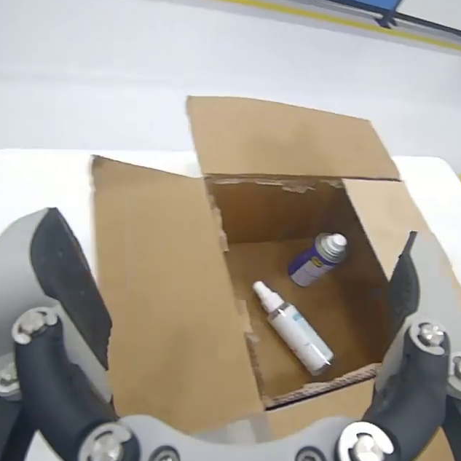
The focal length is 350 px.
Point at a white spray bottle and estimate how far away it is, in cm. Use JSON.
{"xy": [293, 328], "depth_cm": 44.8}
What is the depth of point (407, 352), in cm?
8.0
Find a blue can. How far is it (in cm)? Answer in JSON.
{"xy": [317, 258], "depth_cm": 45.6}
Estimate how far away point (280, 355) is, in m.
0.460
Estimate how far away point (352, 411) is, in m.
0.295
